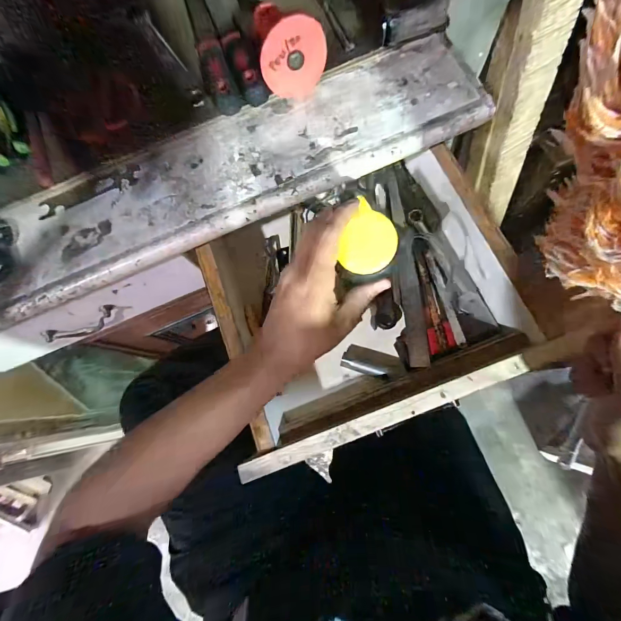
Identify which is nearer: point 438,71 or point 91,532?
point 91,532

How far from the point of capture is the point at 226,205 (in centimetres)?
36.4

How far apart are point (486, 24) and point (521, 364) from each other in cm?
50.5

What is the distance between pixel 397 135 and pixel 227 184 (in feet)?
0.669

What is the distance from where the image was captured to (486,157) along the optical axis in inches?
27.19

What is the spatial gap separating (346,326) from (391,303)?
0.151 meters

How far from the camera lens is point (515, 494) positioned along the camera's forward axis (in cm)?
88.2

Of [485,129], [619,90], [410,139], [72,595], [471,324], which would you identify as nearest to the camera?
[619,90]

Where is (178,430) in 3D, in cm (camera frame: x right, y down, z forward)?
(-14.2, 13.0, 33.7)

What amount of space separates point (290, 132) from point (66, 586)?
48.9 cm

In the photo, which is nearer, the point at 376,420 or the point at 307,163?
the point at 376,420

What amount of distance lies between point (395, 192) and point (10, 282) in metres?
0.516

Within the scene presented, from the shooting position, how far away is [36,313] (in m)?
0.385

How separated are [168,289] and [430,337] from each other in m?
0.424

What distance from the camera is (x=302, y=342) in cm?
28.3

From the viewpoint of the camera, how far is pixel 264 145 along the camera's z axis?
0.377 meters

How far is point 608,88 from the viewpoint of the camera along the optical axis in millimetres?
184

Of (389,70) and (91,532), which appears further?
(389,70)

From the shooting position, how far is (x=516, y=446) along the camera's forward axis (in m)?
0.922

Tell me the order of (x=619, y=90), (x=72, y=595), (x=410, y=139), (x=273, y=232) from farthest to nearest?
(x=273, y=232), (x=410, y=139), (x=72, y=595), (x=619, y=90)

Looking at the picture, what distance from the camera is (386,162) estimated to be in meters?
0.357

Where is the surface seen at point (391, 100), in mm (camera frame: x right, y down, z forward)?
(95, -246, 365)

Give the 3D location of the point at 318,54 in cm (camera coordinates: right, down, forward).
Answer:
(0.9, -28.8, 35.2)
